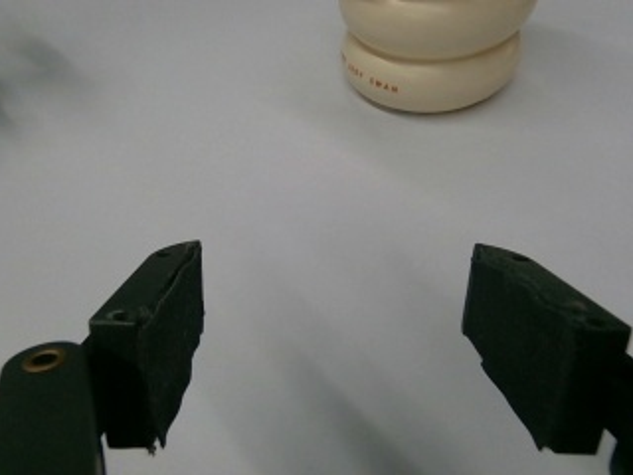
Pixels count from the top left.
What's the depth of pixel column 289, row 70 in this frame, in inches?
11.6 in
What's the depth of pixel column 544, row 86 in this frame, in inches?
10.1 in
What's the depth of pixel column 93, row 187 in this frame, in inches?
9.5 in
